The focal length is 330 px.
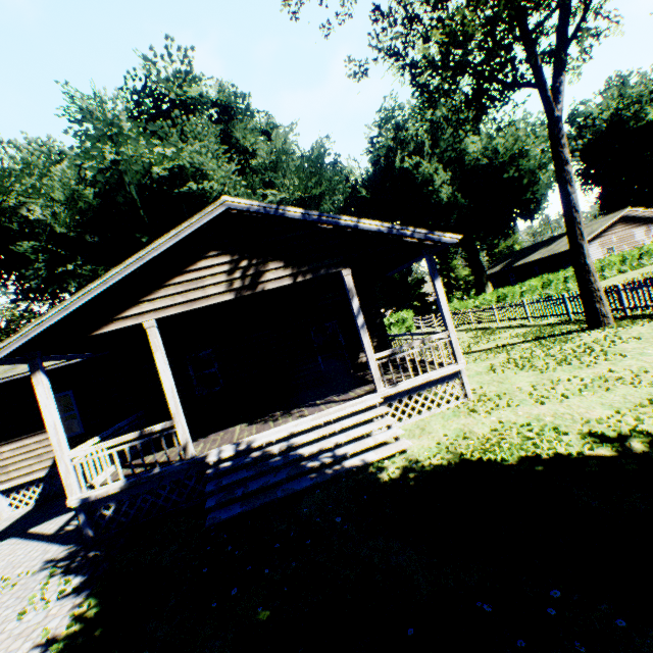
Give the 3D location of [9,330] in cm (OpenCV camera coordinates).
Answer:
(-5315, 60, 5478)

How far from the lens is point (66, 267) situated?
62.1 ft

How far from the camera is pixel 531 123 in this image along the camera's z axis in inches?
1073

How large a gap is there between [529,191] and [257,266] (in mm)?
36022

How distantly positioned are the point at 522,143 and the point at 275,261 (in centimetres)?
3110

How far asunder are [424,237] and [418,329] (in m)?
23.8

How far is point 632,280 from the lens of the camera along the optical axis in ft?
75.6

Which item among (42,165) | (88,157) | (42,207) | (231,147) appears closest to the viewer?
(88,157)

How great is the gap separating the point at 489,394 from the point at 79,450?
34.3ft

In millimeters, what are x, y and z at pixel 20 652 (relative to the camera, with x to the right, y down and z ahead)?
(-4321, 4610, 4617)

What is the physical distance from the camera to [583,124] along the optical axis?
43250mm

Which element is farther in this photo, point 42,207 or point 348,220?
point 42,207

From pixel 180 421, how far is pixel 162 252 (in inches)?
156

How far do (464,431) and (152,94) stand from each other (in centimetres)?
3124

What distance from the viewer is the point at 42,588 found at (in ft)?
19.9

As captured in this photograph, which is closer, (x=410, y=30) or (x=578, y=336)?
(x=410, y=30)

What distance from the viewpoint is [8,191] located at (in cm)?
1677

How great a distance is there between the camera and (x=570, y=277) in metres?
27.8

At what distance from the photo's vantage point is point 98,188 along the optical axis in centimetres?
2038

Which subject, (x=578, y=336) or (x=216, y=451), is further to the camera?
(x=578, y=336)

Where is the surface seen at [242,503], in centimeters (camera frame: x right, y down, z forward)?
(-173, 365, 673)

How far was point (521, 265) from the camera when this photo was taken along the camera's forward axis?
43219 mm

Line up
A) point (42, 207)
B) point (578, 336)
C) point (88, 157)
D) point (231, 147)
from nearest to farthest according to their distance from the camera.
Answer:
point (578, 336), point (88, 157), point (42, 207), point (231, 147)
